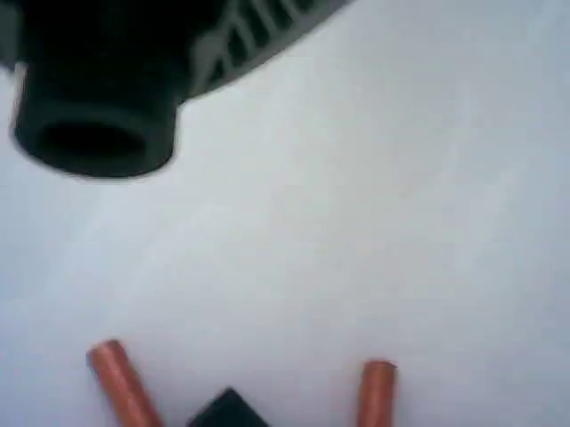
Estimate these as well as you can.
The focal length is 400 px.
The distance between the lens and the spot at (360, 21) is 22.9 centimeters.
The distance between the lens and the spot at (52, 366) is 26.0 centimeters.
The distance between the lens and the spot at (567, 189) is 24.9 centimeters.
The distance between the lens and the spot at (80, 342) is 26.0 centimeters.
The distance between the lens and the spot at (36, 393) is 26.0 centimeters.
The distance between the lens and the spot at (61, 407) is 26.3 centimeters.
